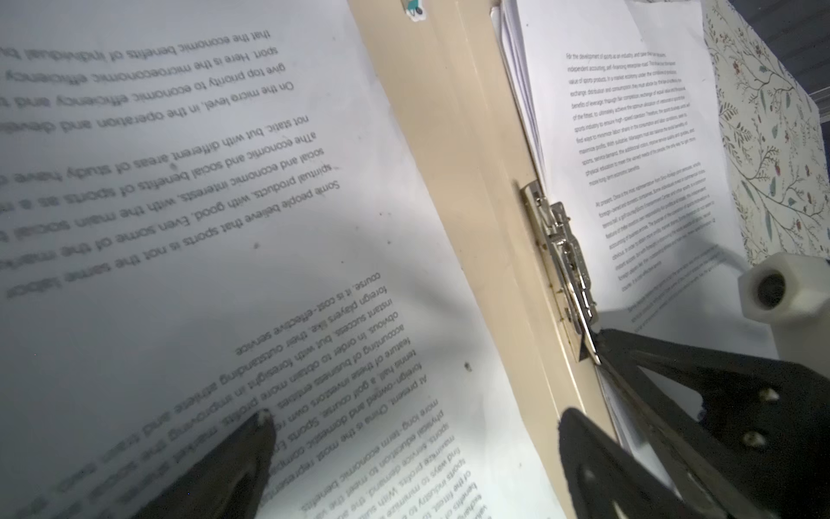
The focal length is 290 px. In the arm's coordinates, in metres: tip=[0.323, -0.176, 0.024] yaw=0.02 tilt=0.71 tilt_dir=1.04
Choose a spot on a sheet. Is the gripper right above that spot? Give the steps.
Sheet: at (229, 265)
Where the gripper would land: (389, 405)
Gap right in the picture ~ -0.057 m
Gap up in the picture ~ 0.049 m
Picture right, in the arm's axes = (cos(yaw), sin(yaw)) = (cos(0.02), sin(0.02)) = (1.000, 0.020)
Picture up, in the arm's axes = (-sin(yaw), cos(yaw)) = (-0.020, 1.000)
Move = gap right * picture right + gap up * picture up = -0.057 * (1.000, 0.020) + 0.049 * (-0.020, 1.000) = (-0.058, 0.048) m
Goal = tip + move = (0.323, -0.176) + (-0.058, 0.048) = (0.265, -0.128) m
Length of the move = sqrt((-0.058)**2 + 0.048**2) = 0.075 m
Lined up (within 0.02 m)? 0.075 >= 0.02, so no
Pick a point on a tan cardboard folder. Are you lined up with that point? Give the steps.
Tan cardboard folder: at (436, 60)
Where the gripper would land: (389, 405)
Gap right in the picture ~ 0.024 m
Gap up in the picture ~ 0.148 m
Picture right, in the arm's axes = (cos(yaw), sin(yaw)) = (cos(0.02), sin(0.02)) = (1.000, 0.020)
Picture up, in the arm's axes = (-sin(yaw), cos(yaw)) = (-0.020, 1.000)
Move = gap right * picture right + gap up * picture up = 0.024 * (1.000, 0.020) + 0.148 * (-0.020, 1.000) = (0.021, 0.148) m
Goal = tip + move = (0.323, -0.176) + (0.021, 0.148) = (0.344, -0.028) m
Length of the move = sqrt(0.021**2 + 0.148**2) = 0.149 m
Lined up (within 0.02 m)? 0.149 >= 0.02, so no
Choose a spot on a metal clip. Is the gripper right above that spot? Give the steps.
Metal clip: at (549, 219)
Where the gripper would land: (389, 405)
Gap right in the picture ~ 0.091 m
Gap up in the picture ~ 0.078 m
Picture right, in the arm's axes = (cos(yaw), sin(yaw)) = (cos(0.02), sin(0.02)) = (1.000, 0.020)
Picture up, in the arm's axes = (-sin(yaw), cos(yaw)) = (-0.020, 1.000)
Move = gap right * picture right + gap up * picture up = 0.091 * (1.000, 0.020) + 0.078 * (-0.020, 1.000) = (0.089, 0.080) m
Goal = tip + move = (0.323, -0.176) + (0.089, 0.080) = (0.412, -0.096) m
Length of the move = sqrt(0.089**2 + 0.080**2) = 0.120 m
Lined up (within 0.02 m)? 0.120 >= 0.02, so no
